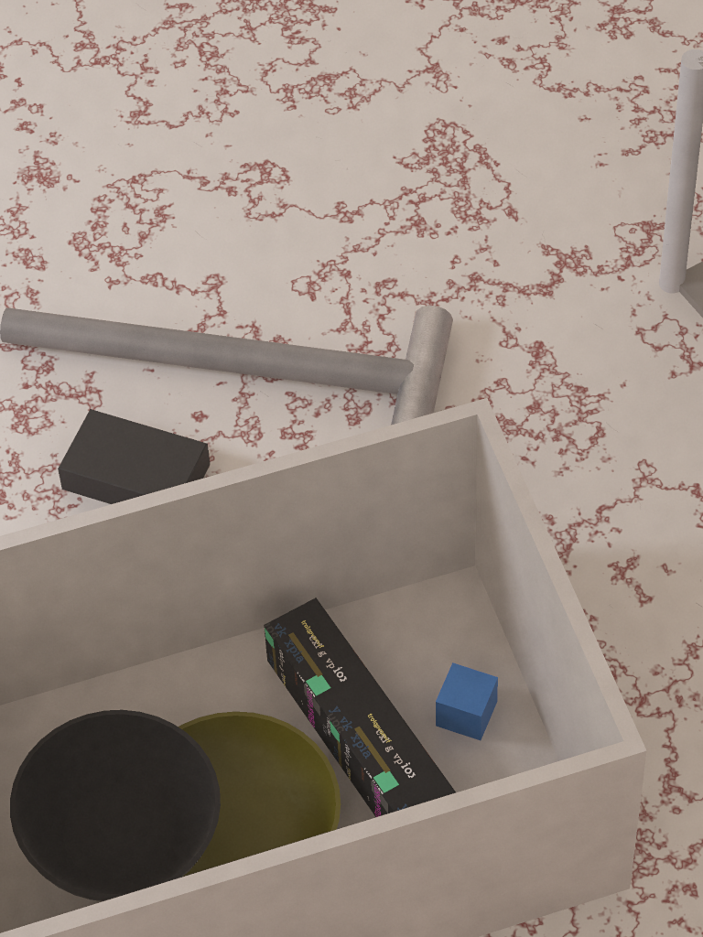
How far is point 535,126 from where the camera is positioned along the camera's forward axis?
1976 mm

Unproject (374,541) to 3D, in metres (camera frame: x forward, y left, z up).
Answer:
(1.686, -0.015, -0.046)

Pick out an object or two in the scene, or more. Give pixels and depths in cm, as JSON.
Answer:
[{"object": "box", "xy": [351, 712], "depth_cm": 163.4}]

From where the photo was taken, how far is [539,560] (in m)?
1.557

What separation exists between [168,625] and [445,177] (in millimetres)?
449

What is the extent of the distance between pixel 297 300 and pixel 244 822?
0.420 m

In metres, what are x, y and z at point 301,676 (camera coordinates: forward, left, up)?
(1.650, 0.031, -0.129)

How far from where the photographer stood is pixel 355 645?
5.626 ft

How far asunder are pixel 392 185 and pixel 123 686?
1.510 ft

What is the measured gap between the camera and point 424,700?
1689 mm

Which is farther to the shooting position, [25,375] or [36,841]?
[25,375]

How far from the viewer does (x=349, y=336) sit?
1866mm

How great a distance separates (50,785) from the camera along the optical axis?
1599 mm

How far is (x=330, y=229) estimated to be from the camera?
6.312 ft

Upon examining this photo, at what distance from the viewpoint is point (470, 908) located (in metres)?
1.561

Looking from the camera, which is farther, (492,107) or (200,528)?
(492,107)

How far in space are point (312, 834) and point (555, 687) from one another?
173 millimetres

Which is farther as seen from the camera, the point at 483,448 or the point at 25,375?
the point at 25,375
